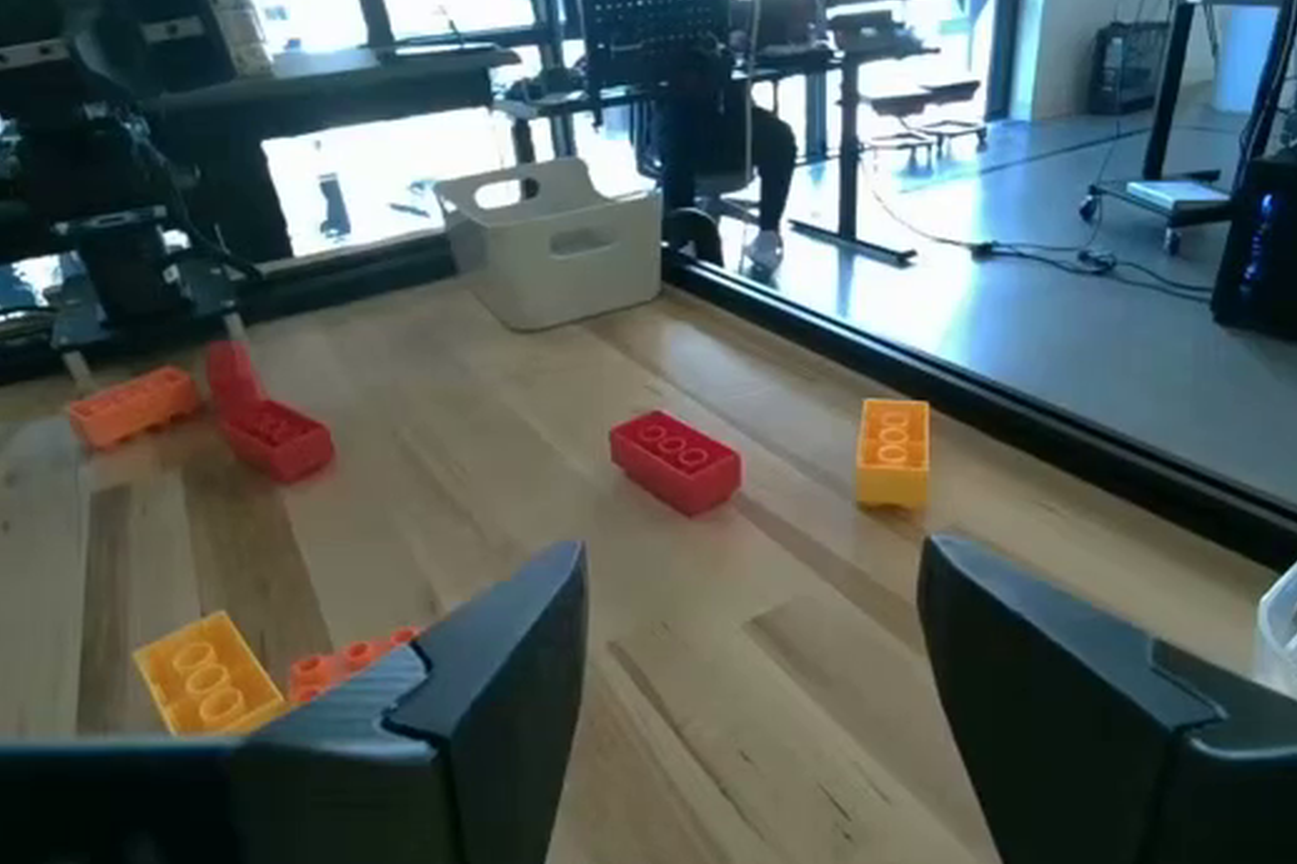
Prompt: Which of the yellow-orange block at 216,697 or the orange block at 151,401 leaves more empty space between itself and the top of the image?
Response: the yellow-orange block

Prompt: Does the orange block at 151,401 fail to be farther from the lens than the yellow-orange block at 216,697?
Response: no

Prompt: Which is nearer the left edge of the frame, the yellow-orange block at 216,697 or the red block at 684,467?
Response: the yellow-orange block

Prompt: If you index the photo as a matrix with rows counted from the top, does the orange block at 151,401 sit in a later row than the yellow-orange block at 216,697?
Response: no

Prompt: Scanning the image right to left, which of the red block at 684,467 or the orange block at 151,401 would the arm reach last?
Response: the orange block

